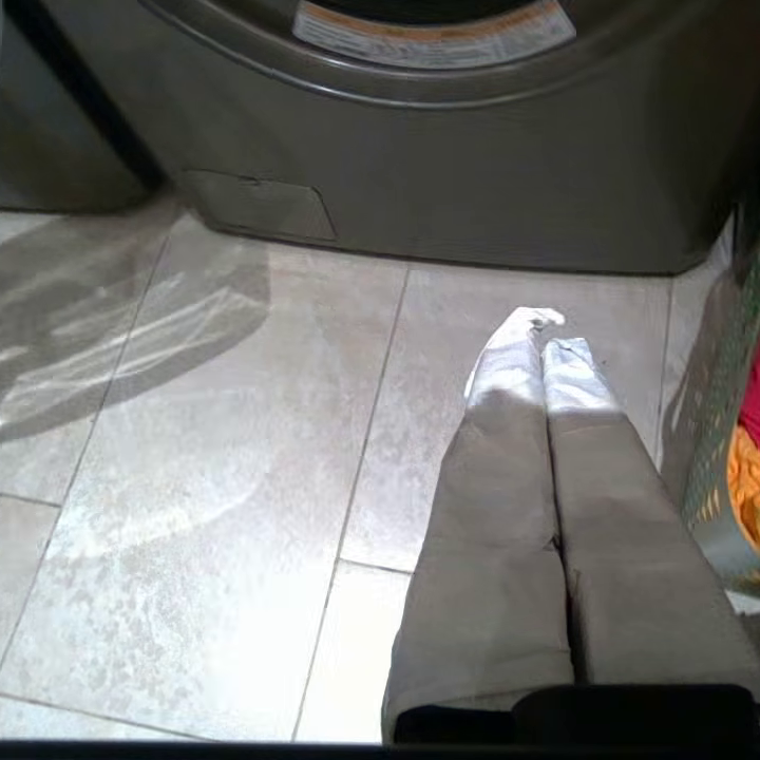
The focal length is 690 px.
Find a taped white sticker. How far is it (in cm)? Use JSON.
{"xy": [505, 38], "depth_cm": 57.4}
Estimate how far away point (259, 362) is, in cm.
84.7
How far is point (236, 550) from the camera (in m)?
0.769
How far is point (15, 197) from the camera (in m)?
0.891
